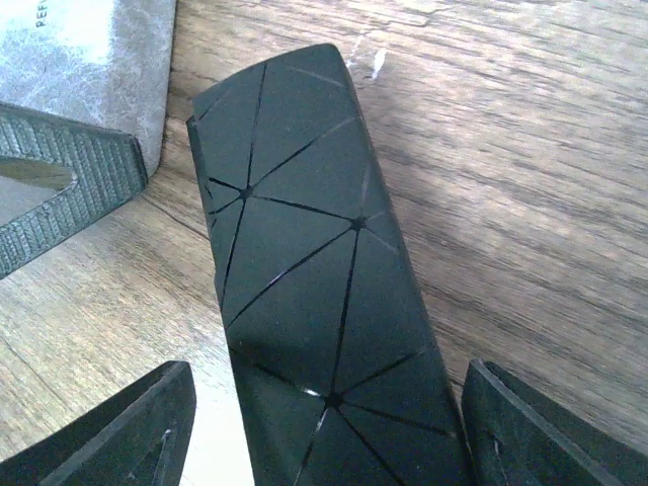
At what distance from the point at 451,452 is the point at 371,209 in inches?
2.23

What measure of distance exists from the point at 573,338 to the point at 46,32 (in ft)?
0.649

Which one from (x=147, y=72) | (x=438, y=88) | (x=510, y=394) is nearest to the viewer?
(x=510, y=394)

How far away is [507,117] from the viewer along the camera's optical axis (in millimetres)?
121

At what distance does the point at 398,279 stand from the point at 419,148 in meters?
0.055

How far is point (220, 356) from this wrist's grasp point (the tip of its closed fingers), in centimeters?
5.7

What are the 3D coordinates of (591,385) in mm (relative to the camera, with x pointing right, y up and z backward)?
(72, -38, -104)

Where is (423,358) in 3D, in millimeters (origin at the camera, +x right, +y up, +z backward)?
(23, -26, -88)

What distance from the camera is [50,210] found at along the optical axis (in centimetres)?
9.2

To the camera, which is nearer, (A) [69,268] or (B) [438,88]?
(B) [438,88]

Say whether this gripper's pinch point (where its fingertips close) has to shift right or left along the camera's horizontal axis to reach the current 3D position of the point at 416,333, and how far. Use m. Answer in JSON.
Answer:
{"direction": "right", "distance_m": 0.020}

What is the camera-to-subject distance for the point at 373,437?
0.281 ft

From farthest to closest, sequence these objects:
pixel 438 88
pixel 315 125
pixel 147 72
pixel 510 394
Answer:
pixel 147 72
pixel 438 88
pixel 315 125
pixel 510 394

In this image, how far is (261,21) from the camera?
155mm

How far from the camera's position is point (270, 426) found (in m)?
0.093

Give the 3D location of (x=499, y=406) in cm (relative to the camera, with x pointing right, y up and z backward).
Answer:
(3.6, -3.3, -7.8)

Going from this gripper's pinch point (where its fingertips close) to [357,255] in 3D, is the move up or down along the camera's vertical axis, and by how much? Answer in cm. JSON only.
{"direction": "up", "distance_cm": 3.1}

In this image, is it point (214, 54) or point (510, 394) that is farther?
point (214, 54)

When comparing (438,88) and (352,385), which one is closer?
(352,385)

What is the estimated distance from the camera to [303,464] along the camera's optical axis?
8.8 centimetres

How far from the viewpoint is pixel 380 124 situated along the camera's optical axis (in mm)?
134

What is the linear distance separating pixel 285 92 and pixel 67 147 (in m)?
0.055

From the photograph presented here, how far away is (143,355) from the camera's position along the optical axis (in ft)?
0.486

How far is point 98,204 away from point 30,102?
0.072m

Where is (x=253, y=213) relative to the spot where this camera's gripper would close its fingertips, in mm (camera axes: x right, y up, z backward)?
(-19, 42, -7)

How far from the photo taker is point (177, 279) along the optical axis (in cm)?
14.9

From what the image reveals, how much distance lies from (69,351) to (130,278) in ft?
0.133
